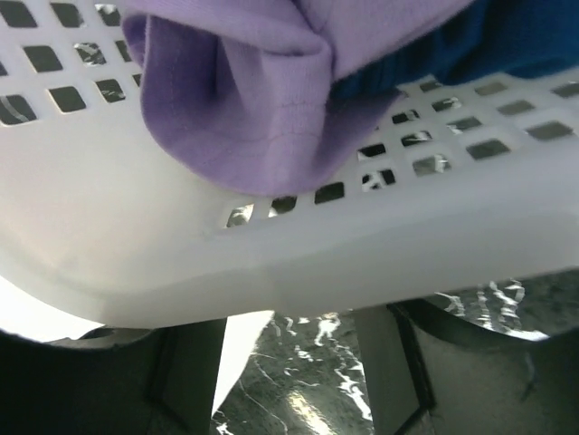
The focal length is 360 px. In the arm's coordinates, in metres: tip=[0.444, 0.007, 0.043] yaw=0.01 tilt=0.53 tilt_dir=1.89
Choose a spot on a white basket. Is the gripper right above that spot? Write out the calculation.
White basket: pixel (272, 273)
Spot straight below the gripper: (301, 236)
Offset right in the picture ≈ 0.011 m (measured in the arm's xy plane; from this camera angle, the point appears left of the landing spot)
Offset up in the picture ≈ 0.037 m (measured in the arm's xy plane; from this camera angle, the point appears below the landing spot)
Picture right, in the arm's axes = (cos(yaw), sin(yaw)) = (cos(0.01), sin(0.01)) = (1.000, 0.010)
Picture up, in the arm's axes = (-sin(yaw), cos(yaw)) = (-0.010, 1.000)
Move = offset right · picture right + offset up · picture up = 0.011 · (1.000, 0.010) + 0.037 · (-0.010, 1.000) = (0.011, 0.037) m
New position = tip + move = (0.444, 0.007) + (0.011, 0.037) = (0.455, 0.044) m
Distance to move = √(0.011² + 0.037²) = 0.039 m
Lined up (within 0.02 m)? 0.039 ≥ 0.02, so no
